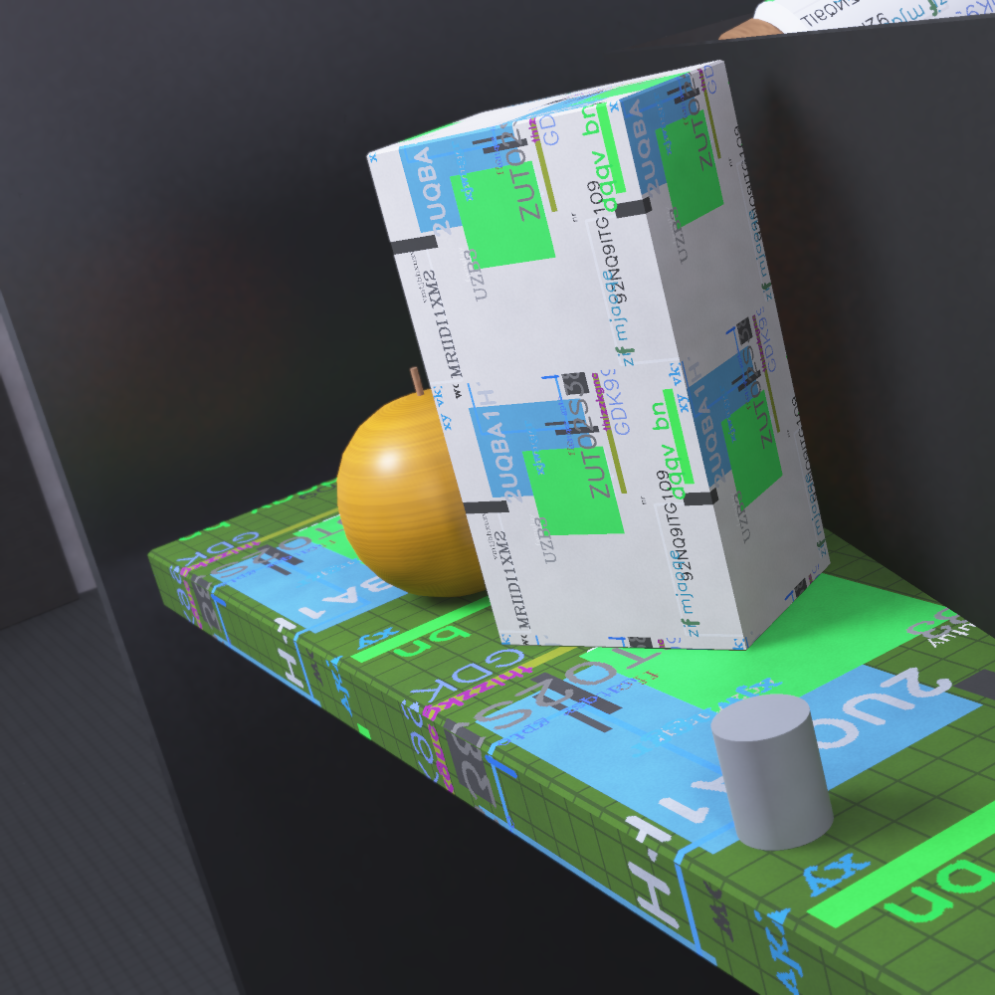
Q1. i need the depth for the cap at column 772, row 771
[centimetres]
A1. 37.6 cm

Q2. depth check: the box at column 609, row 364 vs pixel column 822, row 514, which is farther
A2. pixel column 822, row 514

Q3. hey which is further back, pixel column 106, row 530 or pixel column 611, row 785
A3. pixel column 106, row 530

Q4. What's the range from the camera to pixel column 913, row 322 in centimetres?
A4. 44.8 cm

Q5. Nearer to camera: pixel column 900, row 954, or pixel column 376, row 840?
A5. pixel column 900, row 954

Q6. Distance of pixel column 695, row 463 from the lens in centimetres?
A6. 47.8 cm

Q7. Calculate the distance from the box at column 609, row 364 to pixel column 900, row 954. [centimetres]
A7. 20.4 cm

